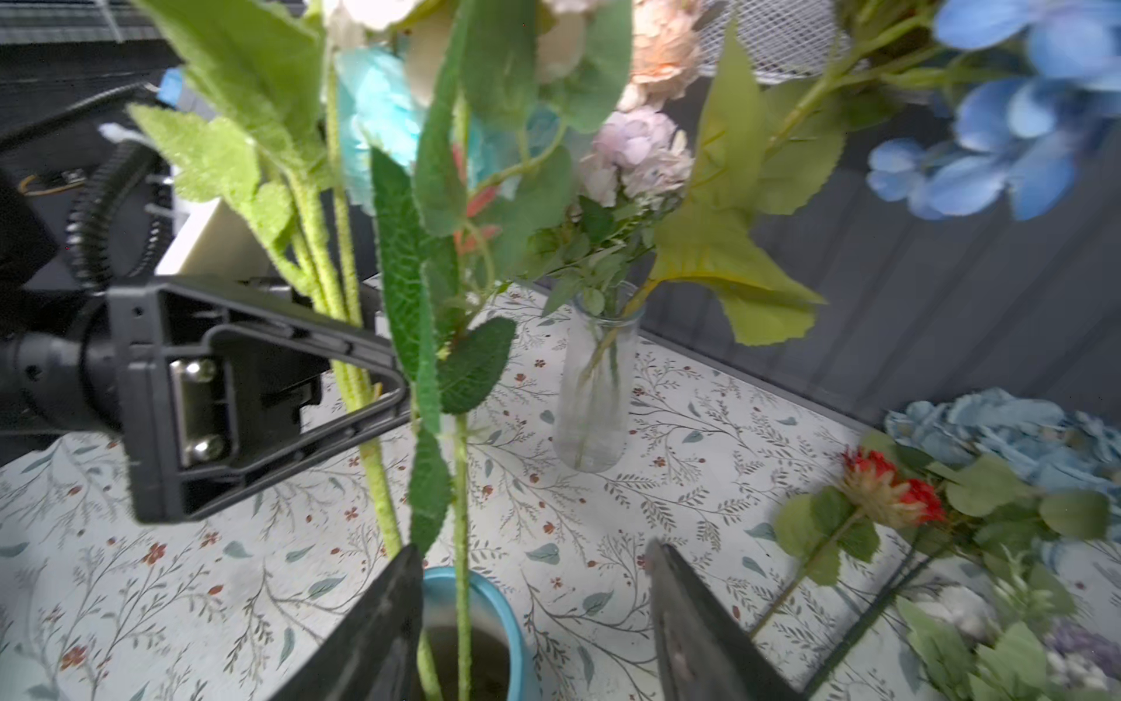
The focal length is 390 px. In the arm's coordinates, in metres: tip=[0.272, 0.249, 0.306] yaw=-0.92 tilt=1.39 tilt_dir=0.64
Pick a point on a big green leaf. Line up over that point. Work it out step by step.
Big green leaf: at (484, 368)
Going straight down, the gripper lands at: (529, 677)
Error right in the image ~ -0.017 m
Error up in the image ~ 0.058 m
Image right, in the arm's axes = (cos(yaw), sin(yaw)) = (cos(-0.92), sin(-0.92)) = (0.606, -0.796)
Image up, in the arm's axes = (-sin(yaw), cos(yaw)) = (0.796, 0.606)
Move = error right * image right + error up * image up = -0.017 * (0.606, -0.796) + 0.058 * (0.796, 0.606) = (0.036, 0.049) m
Target = tip + move = (0.272, 0.249) + (0.036, 0.049) = (0.308, 0.298) m
Length of the move = sqrt(0.036**2 + 0.049**2) = 0.061 m
Already lined up (within 0.02 m)? 0.061 >= 0.02, so no
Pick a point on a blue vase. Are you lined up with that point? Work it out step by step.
Blue vase: at (492, 614)
Going straight down, the gripper lands at: (529, 677)
Error right in the image ~ -0.015 m
Error up in the image ~ 0.022 m
Image right, in the arm's axes = (cos(yaw), sin(yaw)) = (cos(-0.92), sin(-0.92)) = (0.606, -0.796)
Image up, in the arm's axes = (-sin(yaw), cos(yaw)) = (0.796, 0.606)
Move = error right * image right + error up * image up = -0.015 * (0.606, -0.796) + 0.022 * (0.796, 0.606) = (0.008, 0.025) m
Target = tip + move = (0.272, 0.249) + (0.008, 0.025) = (0.280, 0.274) m
Length of the move = sqrt(0.008**2 + 0.025**2) = 0.026 m
Lined up (within 0.02 m)? 0.026 >= 0.02, so no
